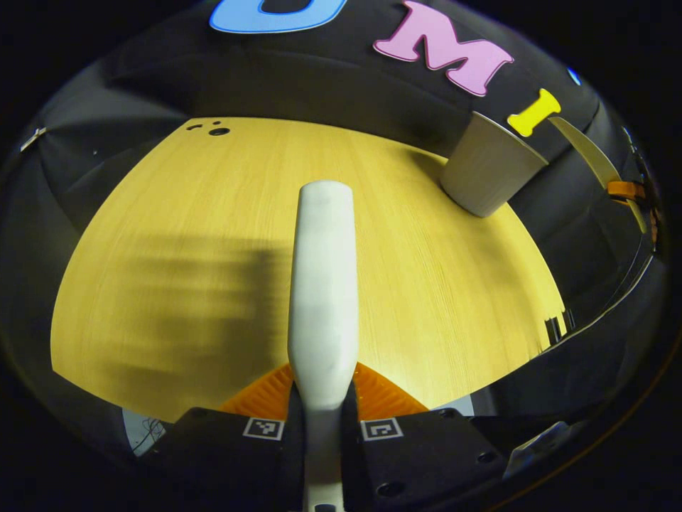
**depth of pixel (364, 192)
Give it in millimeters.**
Close to 399 millimeters.

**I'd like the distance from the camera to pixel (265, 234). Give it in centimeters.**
The depth is 27.6 centimeters.

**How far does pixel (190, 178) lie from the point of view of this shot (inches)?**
Maybe 11.7 inches.

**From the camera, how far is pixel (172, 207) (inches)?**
It's roughly 10.0 inches from the lens.

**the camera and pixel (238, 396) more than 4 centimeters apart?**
Yes.

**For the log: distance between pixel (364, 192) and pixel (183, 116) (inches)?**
approx 22.4 inches

